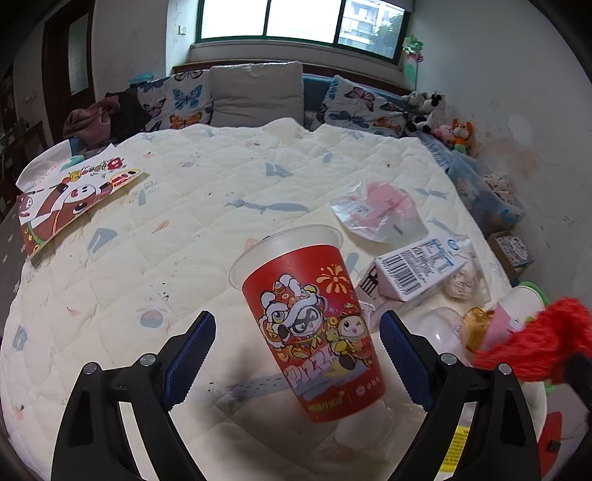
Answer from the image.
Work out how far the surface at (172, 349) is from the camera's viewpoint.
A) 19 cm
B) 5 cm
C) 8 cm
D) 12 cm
C
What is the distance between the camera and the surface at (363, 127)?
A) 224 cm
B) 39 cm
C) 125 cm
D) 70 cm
C
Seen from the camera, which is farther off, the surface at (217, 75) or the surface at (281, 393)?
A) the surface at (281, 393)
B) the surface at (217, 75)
B
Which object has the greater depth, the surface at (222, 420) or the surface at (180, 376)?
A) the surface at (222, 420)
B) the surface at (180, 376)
A
